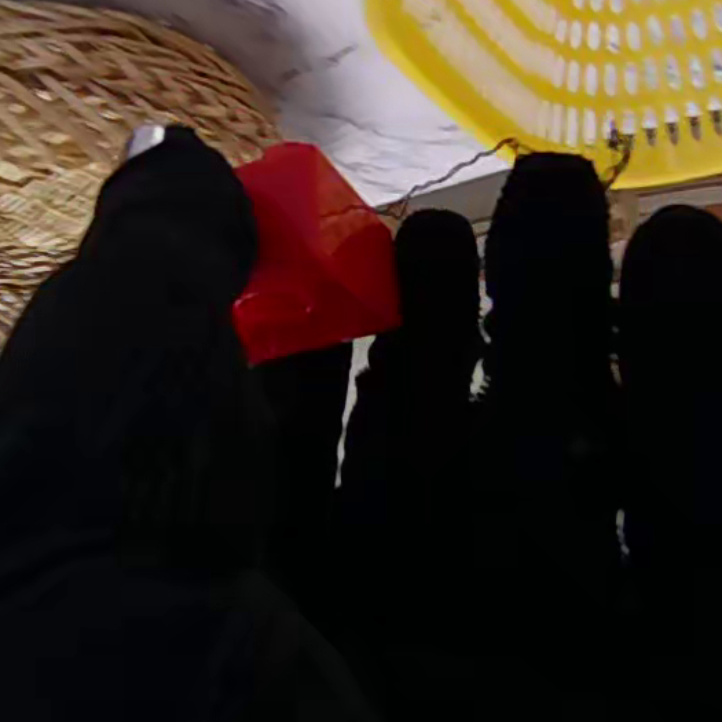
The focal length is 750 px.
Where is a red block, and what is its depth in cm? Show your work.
Location: (315, 300)
Opposite edges: (279, 144), (329, 344)
Size in pixels = √((329 - 279)² + (344 - 144)²) = 206 px
True size ≈ 3.5 cm
Distance from the camera = focal length · true size / size in pixels = 750 · 3.5 / 206 = 12.7 cm
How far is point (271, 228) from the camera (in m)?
0.113
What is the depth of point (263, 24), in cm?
27.9
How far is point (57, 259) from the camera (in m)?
0.460
